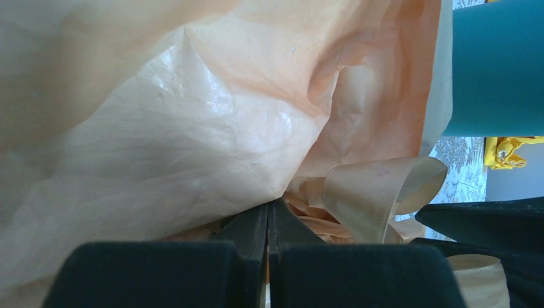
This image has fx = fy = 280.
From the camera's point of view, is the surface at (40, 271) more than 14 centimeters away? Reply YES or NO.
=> NO.
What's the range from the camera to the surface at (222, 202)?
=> 9.3 centimeters.
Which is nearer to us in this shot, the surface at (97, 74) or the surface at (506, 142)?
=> The surface at (97, 74).
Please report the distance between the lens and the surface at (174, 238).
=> 8.9 centimeters.
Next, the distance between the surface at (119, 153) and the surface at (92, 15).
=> 3.5 centimeters.
